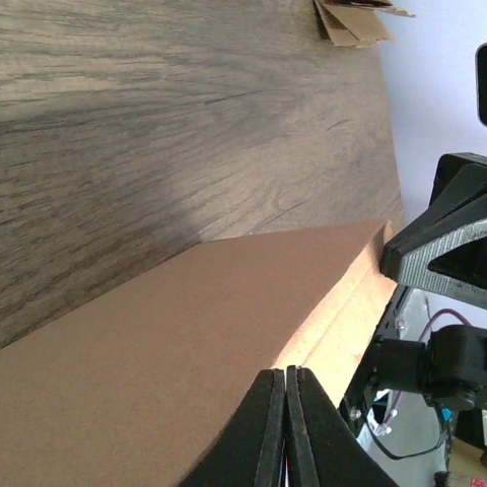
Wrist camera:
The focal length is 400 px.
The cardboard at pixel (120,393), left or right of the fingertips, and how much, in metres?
Estimate: 0.044 m to the left.
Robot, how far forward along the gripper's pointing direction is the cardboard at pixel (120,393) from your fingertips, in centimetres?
Roughly 0.8 cm ahead of the tips.
